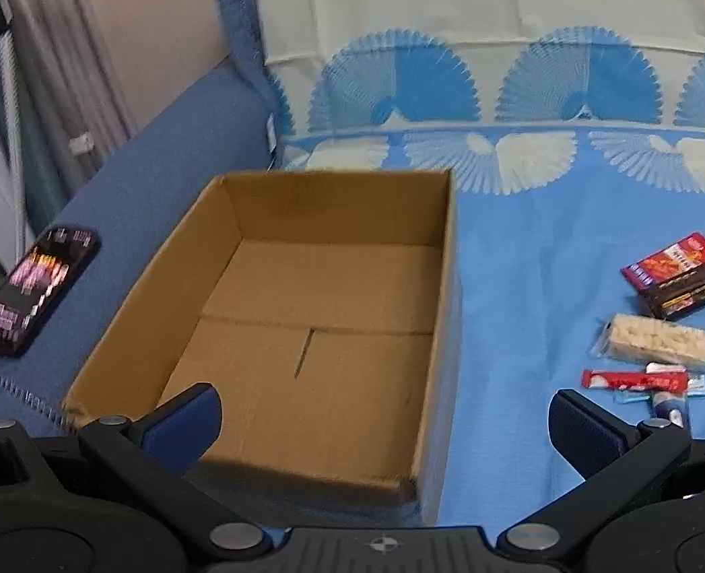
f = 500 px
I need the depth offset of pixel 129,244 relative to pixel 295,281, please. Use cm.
About -8.8 centimeters
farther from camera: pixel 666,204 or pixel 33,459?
Pixel 666,204
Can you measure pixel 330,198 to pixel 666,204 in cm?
About 45.3 centimeters
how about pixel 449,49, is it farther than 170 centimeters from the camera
No
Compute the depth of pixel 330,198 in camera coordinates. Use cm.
About 56.8 centimeters
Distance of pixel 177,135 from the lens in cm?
About 64.7 centimeters
